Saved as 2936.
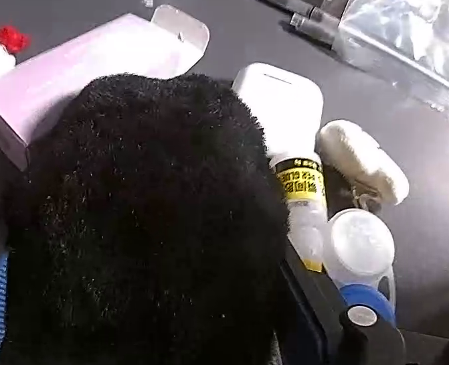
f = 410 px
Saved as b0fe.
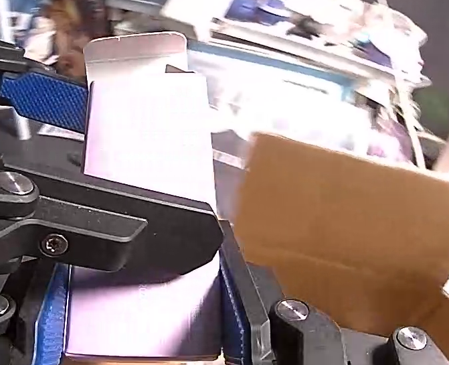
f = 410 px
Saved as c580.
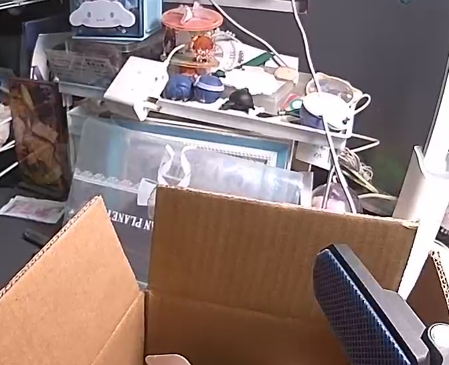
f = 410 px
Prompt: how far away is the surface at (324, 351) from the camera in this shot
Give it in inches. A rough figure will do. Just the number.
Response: 9

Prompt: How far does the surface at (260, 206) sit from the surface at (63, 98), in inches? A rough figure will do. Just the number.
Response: 14

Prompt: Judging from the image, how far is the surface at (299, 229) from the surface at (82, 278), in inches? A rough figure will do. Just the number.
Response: 4

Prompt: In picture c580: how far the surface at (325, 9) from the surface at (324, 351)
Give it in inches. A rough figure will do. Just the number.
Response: 16

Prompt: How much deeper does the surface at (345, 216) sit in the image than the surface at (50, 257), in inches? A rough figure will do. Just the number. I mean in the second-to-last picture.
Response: 6

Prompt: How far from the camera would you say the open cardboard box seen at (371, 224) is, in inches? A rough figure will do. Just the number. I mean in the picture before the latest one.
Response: 9

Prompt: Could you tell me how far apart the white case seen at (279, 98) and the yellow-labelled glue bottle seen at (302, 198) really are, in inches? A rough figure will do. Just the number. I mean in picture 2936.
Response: 2

